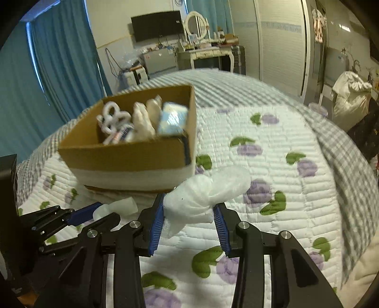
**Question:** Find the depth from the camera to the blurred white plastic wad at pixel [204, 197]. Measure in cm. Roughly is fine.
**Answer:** Depth: 9 centimetres.

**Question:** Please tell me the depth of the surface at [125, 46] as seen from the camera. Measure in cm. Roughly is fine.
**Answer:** I'd say 143 centimetres.

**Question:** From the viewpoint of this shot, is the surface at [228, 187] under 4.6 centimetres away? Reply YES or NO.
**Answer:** NO.

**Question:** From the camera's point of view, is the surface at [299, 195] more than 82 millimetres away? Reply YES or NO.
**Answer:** YES.

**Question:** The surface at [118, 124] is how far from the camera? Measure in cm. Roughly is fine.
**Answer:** 27 centimetres or so.

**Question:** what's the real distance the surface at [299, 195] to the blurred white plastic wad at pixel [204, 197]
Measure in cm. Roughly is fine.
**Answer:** Approximately 18 centimetres.

